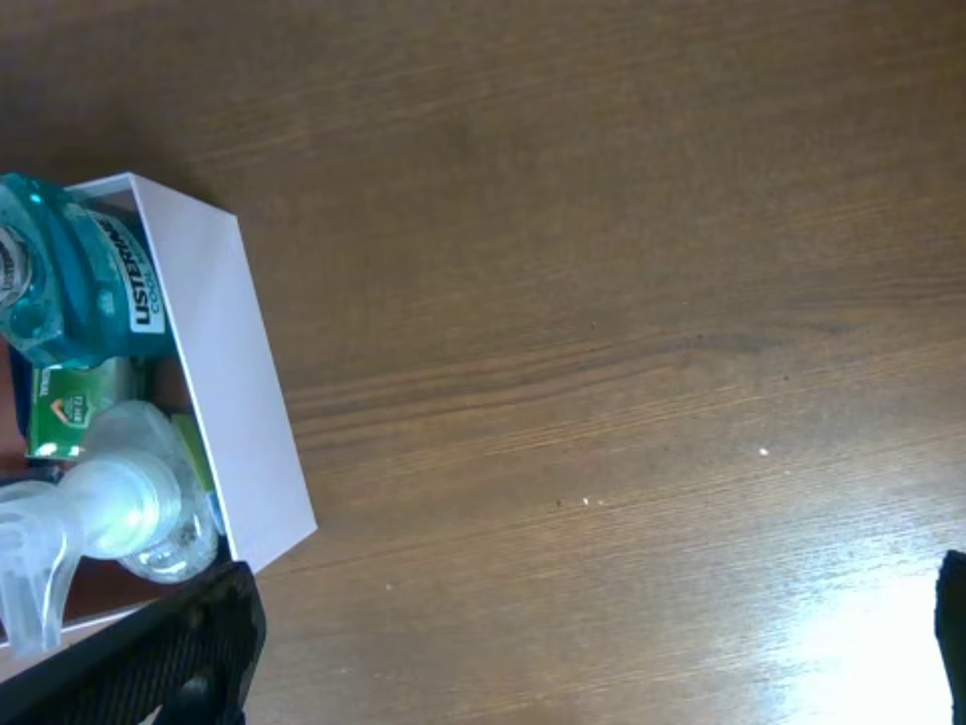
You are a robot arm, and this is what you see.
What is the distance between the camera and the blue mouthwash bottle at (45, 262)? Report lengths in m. about 0.245 metres
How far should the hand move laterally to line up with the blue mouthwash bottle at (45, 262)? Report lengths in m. left 0.201 metres
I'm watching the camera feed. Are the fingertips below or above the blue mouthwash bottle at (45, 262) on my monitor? below
